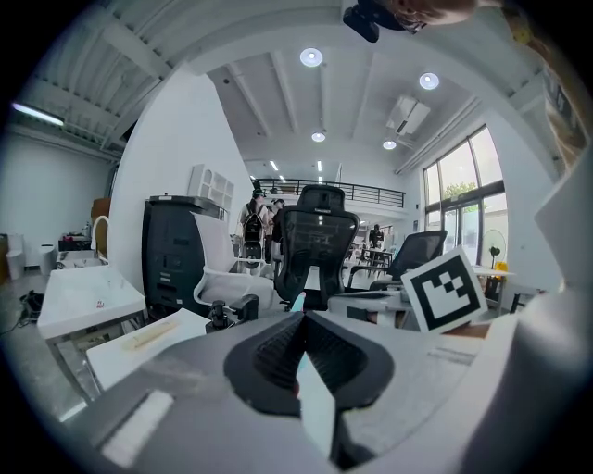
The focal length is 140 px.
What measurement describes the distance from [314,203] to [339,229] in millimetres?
225

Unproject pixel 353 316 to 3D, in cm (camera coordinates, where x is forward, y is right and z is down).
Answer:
(15.6, 6.6, 9.5)

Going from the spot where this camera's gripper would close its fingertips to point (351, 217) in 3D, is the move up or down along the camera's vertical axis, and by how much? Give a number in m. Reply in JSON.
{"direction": "up", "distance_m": 0.196}

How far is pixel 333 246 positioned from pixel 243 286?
60.0cm

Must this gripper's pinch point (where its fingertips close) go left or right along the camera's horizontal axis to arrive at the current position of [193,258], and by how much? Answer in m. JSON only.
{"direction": "left", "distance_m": 0.749}

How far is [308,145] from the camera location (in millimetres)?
5482

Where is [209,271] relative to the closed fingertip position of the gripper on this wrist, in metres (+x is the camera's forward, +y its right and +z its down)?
(0.545, -0.485, 0.115)

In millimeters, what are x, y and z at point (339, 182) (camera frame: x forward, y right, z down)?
(5338, 1602, -2328)

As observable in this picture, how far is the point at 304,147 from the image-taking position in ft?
18.192

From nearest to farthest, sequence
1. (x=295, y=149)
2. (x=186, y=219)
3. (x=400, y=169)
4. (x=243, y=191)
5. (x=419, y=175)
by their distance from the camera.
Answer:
(x=186, y=219) < (x=243, y=191) < (x=419, y=175) < (x=400, y=169) < (x=295, y=149)

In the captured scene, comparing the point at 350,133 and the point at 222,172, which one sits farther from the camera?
the point at 350,133

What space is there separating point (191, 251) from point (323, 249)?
2.992 feet

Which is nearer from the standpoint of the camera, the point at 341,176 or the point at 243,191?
the point at 243,191

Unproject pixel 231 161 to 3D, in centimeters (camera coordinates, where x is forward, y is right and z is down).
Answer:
(281.9, -161.0, -183.5)

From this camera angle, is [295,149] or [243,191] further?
[295,149]

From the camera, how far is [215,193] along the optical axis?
230.8 centimetres

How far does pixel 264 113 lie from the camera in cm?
429.8

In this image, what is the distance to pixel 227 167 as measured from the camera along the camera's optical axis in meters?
2.742

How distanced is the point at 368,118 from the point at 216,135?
4789 mm

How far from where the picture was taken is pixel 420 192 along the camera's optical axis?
166.64 inches

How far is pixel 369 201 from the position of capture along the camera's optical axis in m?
5.246

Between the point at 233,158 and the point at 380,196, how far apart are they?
17.798ft

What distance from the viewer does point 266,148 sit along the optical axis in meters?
5.780

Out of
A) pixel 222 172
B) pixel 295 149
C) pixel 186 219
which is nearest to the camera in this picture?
pixel 186 219

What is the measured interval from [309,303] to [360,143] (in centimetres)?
651.2

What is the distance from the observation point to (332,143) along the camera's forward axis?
523.9 centimetres

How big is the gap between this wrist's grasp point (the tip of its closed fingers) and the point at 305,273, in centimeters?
78.5
